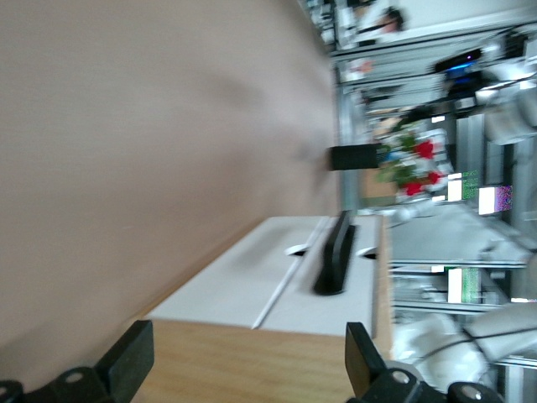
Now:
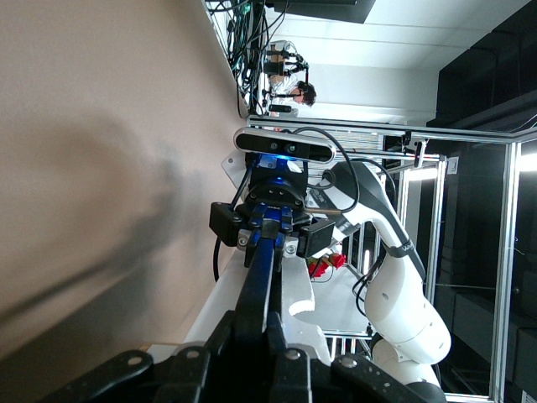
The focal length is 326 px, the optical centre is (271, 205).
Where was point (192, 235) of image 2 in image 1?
[290, 151]
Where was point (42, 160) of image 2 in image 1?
[194, 72]
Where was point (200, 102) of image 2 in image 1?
[282, 38]
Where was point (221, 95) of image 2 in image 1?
[300, 32]
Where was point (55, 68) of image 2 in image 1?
[192, 16]
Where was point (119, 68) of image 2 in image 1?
[223, 13]
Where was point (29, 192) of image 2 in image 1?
[192, 90]
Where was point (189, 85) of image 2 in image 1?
[271, 23]
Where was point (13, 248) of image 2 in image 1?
[190, 119]
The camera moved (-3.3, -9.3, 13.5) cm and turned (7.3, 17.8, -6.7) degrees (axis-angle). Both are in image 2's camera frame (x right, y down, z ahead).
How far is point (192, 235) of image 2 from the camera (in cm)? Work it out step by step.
In image 1: (290, 151)
Lens distortion: small
Corrected for the turn = (290, 151) rotated by (-7.3, -17.8, 6.7) degrees = (191, 189)
Parallax in y = 189 - 235 = -46 px
Pixels from centre = 189 - 205 = -16 px
Depth = (focal length * move down - pixels from centre * move ahead) / parallax = (326 * (-9.3) - (-16) * 13.5) / (-46) = (-3031.8 - (-216)) / (-46) = -2815.8 / (-46) = 61.2 cm
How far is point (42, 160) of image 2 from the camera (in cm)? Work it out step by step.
In image 1: (194, 72)
Lens distortion: small
Corrected for the turn = (194, 72) rotated by (-7.3, -17.8, 6.7) degrees = (98, 91)
Parallax in y = 91 - 160 = -69 px
Pixels from centre = 91 - 205 = -114 px
Depth = (focal length * move down - pixels from centre * move ahead) / parallax = (326 * (-9.3) - (-114) * 13.5) / (-69) = (-3031.8 - (-1539)) / (-69) = -1492.8 / (-69) = 21.6 cm
